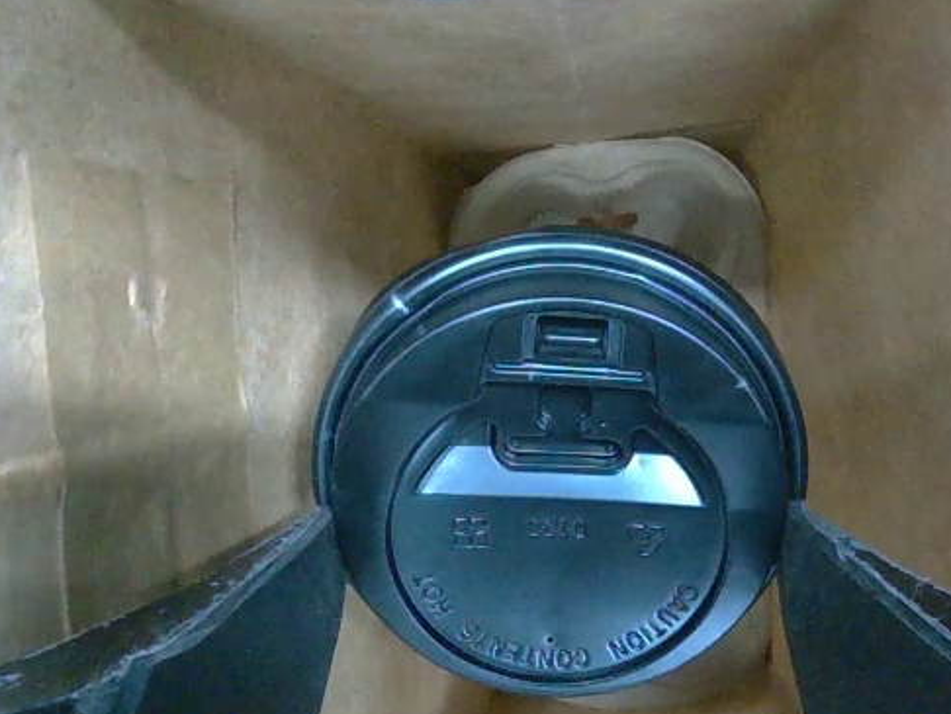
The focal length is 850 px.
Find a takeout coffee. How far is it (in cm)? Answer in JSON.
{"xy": [560, 490], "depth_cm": 12.7}
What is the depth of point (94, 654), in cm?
8.5
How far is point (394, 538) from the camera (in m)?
0.131
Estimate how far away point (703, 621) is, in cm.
13.1
